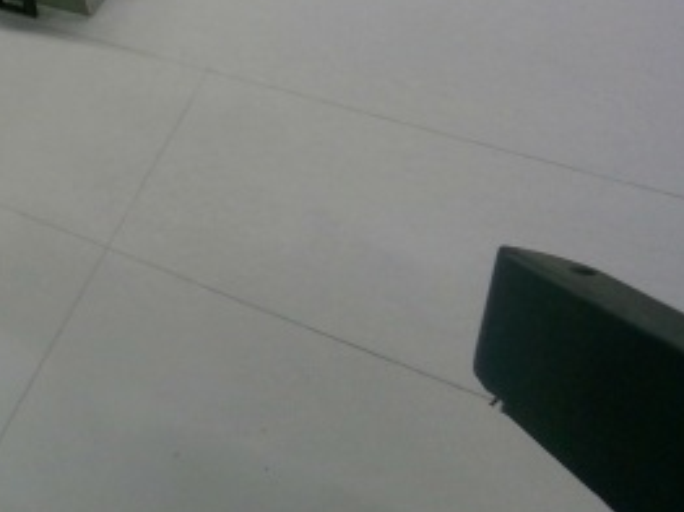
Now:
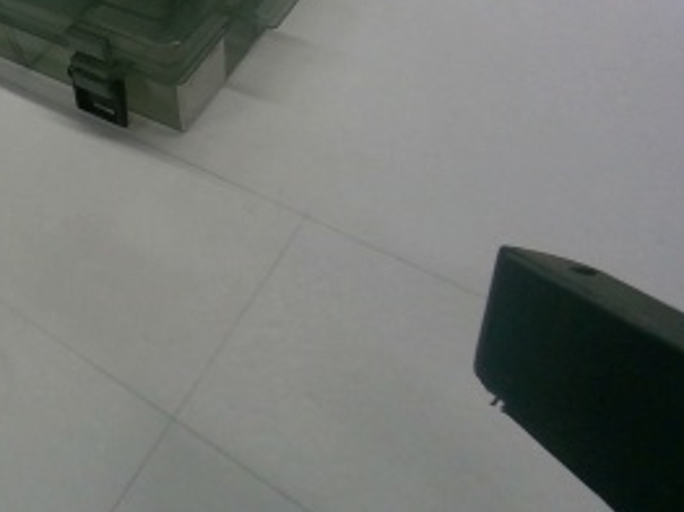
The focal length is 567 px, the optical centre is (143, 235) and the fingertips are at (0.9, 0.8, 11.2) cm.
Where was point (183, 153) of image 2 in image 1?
[92, 33]
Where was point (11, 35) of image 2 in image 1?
out of view
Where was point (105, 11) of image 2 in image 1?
out of view
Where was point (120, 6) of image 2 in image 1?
out of view
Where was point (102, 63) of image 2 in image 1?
out of view
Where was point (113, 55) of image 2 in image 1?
out of view
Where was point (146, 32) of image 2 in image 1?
out of view
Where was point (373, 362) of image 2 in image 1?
[278, 175]
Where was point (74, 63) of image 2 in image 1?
out of view
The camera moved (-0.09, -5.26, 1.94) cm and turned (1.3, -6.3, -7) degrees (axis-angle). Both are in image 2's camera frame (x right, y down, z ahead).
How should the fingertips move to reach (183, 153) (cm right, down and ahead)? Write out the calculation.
In image 1: (92, 33)
Lens distortion: small
With the camera's turn undone = (92, 33) rotated by (-1.3, 6.3, 7) degrees = (178, 47)
Parallax in y = 47 - 153 = -106 px
Pixels from centre = 47 - 235 = -188 px
Depth = (focal length · move down - pixels from centre · move ahead) / parallax = (567 · (-5.26) - (-188) · 1.94) / (-106) = (-2982.42 - (-364.72)) / (-106) = -2617.7 / (-106) = 24.7 cm
Right of the camera = (x - centre x) · depth / focal length = (183 - 143) · 24.7 / 567 = 1.7 cm
Down from the camera = (y - centre y) · depth / focal length = (153 - 235) · 24.7 / 567 = -3.6 cm
Offset = (right, down, depth) - fingertips = (1.7, -3.6, 24.7) - (0.9, 0.8, 11.2) = (0.8, -4.4, 13.5) cm
Would closing now pinch that exact spot? no
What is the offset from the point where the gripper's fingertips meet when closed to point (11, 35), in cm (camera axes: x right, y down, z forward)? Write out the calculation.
In image 1: out of view, so can't triangulate
Depth by eye ≈ 26.7 cm
Right of the camera = (x - centre x) · depth / focal length = (11 - 143) · 26.7 / 567 = -6.2 cm
Down from the camera = (y - centre y) · depth / focal length = (35 - 235) · 26.7 / 567 = -9.4 cm
Offset = (right, down, depth) - fingertips = (-6.2, -9.4, 26.7) - (0.9, 0.8, 11.2) = (-7.1, -10.2, 15.5) cm
Would closing now pinch that exact spot? no
